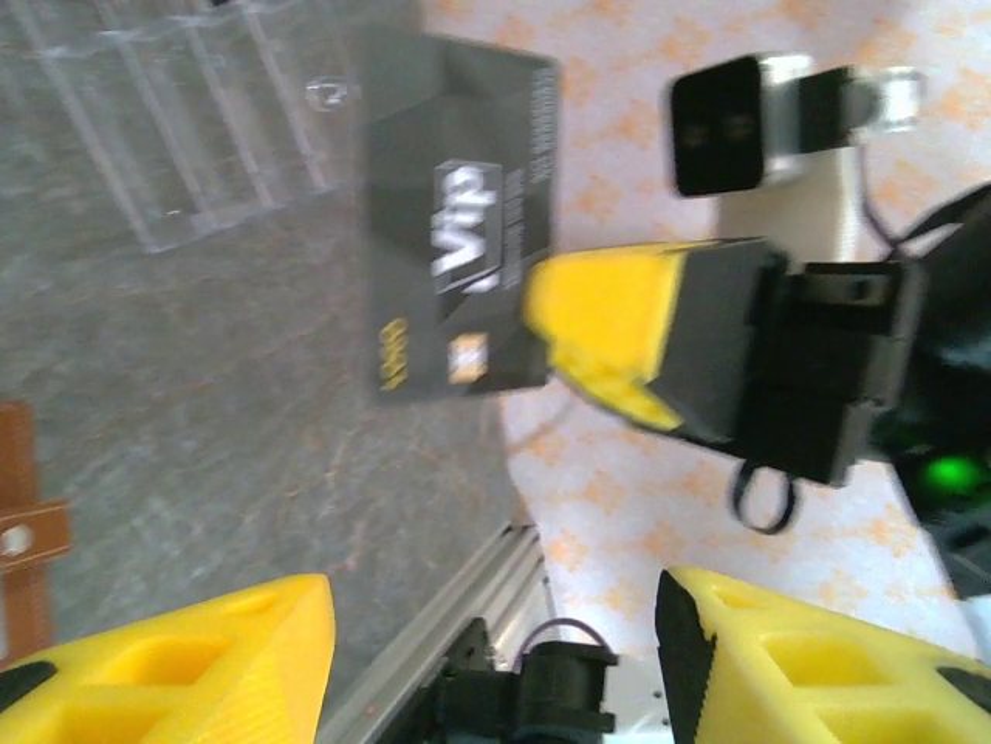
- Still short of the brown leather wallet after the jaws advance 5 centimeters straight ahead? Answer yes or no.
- yes
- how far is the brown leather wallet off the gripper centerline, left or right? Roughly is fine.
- left 17 centimeters
